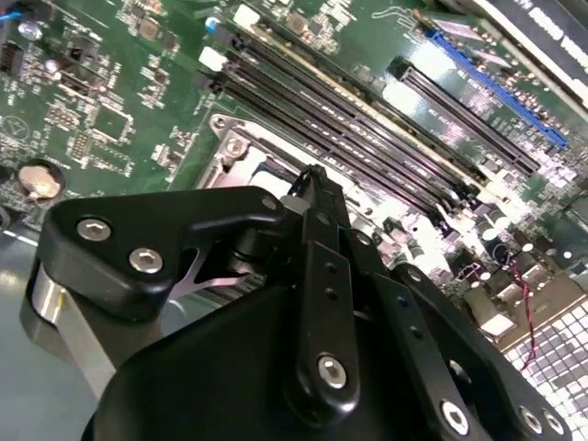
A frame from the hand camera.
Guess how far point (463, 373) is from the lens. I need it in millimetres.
About 96 millimetres.
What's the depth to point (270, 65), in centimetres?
About 16.2 centimetres.
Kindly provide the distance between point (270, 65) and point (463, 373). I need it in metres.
About 0.139 metres.
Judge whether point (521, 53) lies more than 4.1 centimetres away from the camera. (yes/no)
Yes.
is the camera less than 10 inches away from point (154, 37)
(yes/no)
Yes.
